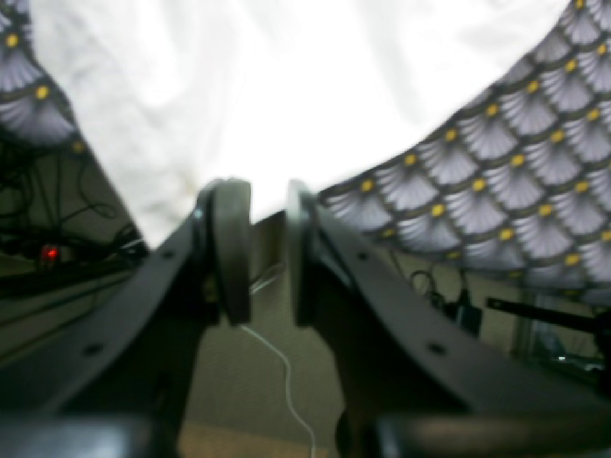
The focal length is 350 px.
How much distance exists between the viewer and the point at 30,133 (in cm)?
14.5

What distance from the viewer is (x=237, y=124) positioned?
0.517 ft

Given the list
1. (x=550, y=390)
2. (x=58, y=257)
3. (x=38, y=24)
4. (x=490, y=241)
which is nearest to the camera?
(x=550, y=390)

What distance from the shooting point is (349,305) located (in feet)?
0.252

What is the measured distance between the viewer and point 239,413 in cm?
88.1

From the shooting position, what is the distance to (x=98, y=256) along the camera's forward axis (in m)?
0.810

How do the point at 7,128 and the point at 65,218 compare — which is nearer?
the point at 7,128

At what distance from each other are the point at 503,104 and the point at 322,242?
16.1 cm

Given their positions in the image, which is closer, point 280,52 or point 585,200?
point 280,52

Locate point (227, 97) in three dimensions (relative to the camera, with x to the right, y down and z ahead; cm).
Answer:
(-3.5, -5.9, 15.5)

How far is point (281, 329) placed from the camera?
35.75 inches

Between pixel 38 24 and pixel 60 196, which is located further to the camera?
pixel 60 196

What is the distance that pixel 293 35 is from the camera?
0.539ft

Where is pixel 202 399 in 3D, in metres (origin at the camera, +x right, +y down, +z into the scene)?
(-0.263, 0.434, 0.864)

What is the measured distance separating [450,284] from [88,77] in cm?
106.1

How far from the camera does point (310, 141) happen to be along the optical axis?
166 mm

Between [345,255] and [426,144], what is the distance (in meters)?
0.125

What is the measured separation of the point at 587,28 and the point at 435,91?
109 millimetres

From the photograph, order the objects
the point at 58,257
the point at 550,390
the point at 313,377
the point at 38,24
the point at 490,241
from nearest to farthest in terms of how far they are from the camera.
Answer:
1. the point at 550,390
2. the point at 38,24
3. the point at 490,241
4. the point at 58,257
5. the point at 313,377

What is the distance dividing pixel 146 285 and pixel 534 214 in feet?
0.652

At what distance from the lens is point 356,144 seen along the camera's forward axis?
16.9 cm

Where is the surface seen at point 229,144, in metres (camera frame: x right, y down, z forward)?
(-0.035, -0.039, 0.157)

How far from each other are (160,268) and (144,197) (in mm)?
83
